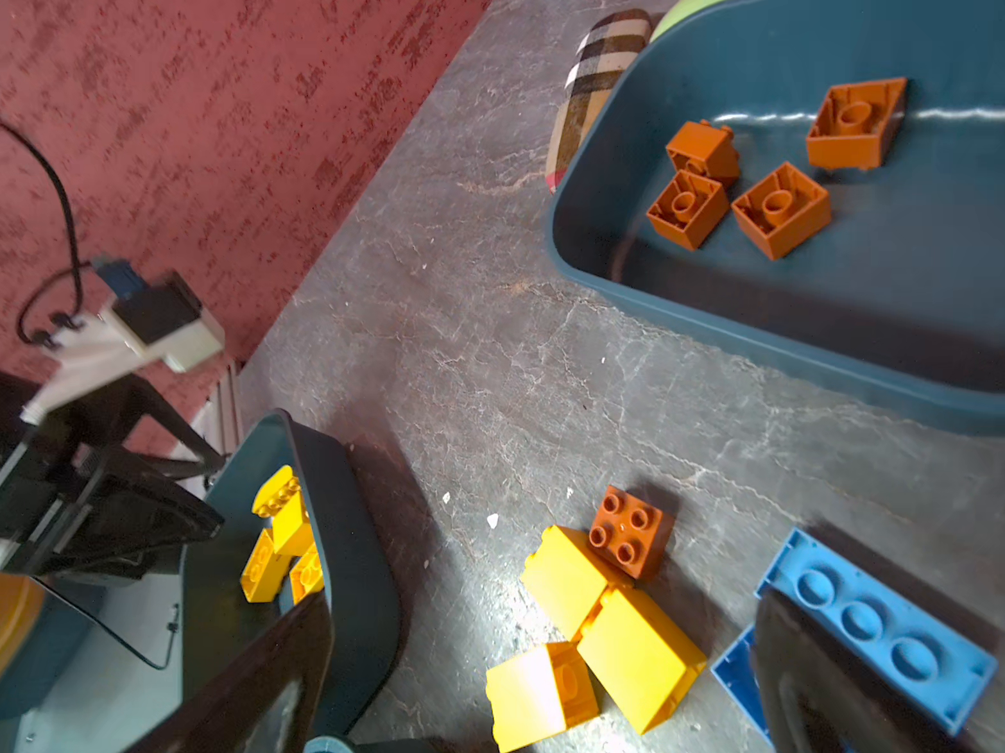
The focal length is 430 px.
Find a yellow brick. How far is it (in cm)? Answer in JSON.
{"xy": [540, 691], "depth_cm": 19.6}
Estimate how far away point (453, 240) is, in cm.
43.1
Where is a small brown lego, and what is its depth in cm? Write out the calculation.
Location: (629, 533)
Edge pixels: (615, 564), (645, 503)
Size in the image = √((645 − 615)² + (564 − 503)²) = 68 px
True size ≈ 3.0 cm
Depth = focal length × true size ÷ size in the image = 430 × 3.0 ÷ 68 = 19.0 cm
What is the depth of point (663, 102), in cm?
27.3
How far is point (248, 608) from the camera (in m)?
0.379
